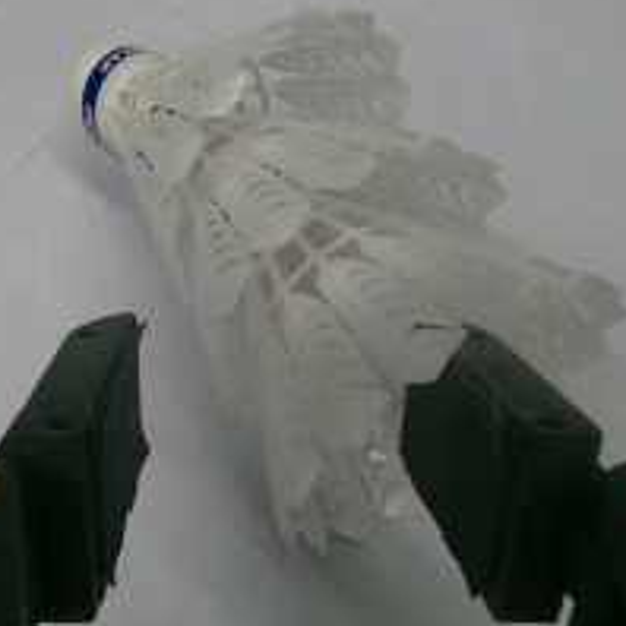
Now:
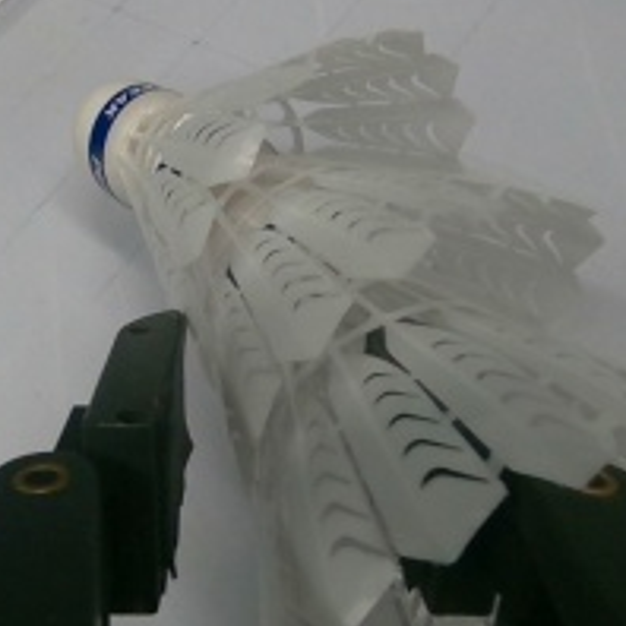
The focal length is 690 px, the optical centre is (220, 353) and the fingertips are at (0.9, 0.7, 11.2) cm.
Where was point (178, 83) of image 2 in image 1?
[161, 47]
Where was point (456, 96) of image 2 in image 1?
[399, 73]
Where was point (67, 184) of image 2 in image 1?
[59, 134]
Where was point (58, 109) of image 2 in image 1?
[49, 66]
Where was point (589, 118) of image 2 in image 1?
[509, 99]
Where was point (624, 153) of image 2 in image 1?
[534, 129]
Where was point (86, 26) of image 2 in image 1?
out of view
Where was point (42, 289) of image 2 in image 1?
[34, 226]
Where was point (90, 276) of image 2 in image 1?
[77, 215]
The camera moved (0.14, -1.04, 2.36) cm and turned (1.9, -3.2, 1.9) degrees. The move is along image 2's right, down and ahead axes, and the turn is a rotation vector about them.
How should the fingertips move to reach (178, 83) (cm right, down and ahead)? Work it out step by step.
In image 1: (161, 47)
Lens distortion: small, but there's too little parallax to triangulate reliably
Depth ≈ 17.7 cm
Right of the camera = (x − centre x) × depth / focal length = (178 − 220) × 17.7 / 690 = -1.1 cm
Down from the camera = (y − centre y) × depth / focal length = (83 − 353) × 17.7 / 690 = -6.9 cm
Offset = (right, down, depth) − fingertips = (-1.1, -6.9, 17.7) − (0.9, 0.7, 11.2) = (-2.0, -7.6, 6.5) cm
Would the fingertips close on that exact spot? no
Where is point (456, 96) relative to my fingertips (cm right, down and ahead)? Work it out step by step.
In image 1: (399, 73)
Lens distortion: small
With the camera's turn undone = (399, 73) rotated by (-1.9, 3.2, -1.9) degrees = (429, 89)
Shift in x = 429 − 456 = -27 px
Pixels from centre = 429 − 220 = 209 px
Depth = (focal length × move right − pixels from centre × move ahead) / shift = (690 × 0.14 − 209 × 2.36) / (-27) = (96.6 − 493.24) / (-27) = -396.64 / (-27) = 14.7 cm
Right of the camera = (x − centre x) × depth / focal length = (456 − 220) × 14.7 / 690 = 5.0 cm
Down from the camera = (y − centre y) × depth / focal length = (96 − 353) × 14.7 / 690 = -5.5 cm
Offset = (right, down, depth) − fingertips = (5.0, -5.5, 14.7) − (0.9, 0.7, 11.2) = (4.1, -6.2, 3.5) cm
Would the fingertips close on that exact spot? no
